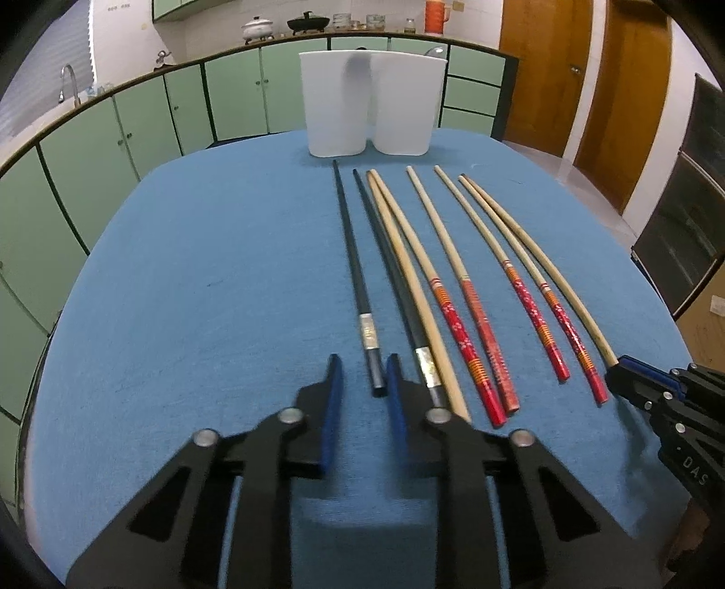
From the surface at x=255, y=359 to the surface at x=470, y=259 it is 14.4 centimeters.
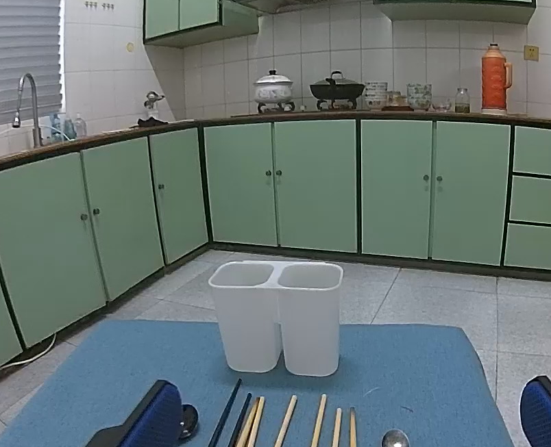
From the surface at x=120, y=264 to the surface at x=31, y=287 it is 49.5 centimeters.
